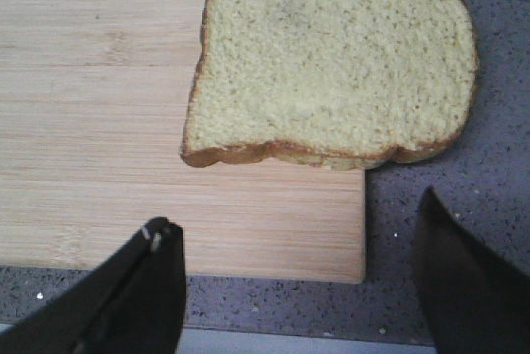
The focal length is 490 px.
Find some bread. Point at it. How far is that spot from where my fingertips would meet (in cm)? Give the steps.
Where the fingertips would meet: at (298, 249), depth ≈ 11.7 cm
Bread: at (339, 66), depth ≈ 24.3 cm
Forward = object depth - fingertip depth = 24.3 - 11.7 = 12.6 cm
Right of the fingertips ≈ 2.3 cm
Down from the fingertips ≈ -5.6 cm
Distance = sqrt(forward^2 + right^2 + down^2) = sqrt(12.6^2 + 2.3^2 + (-5.6)^2) = 14.0 cm
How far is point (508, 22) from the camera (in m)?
0.280
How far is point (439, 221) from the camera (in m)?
0.104
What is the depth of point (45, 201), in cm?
25.1
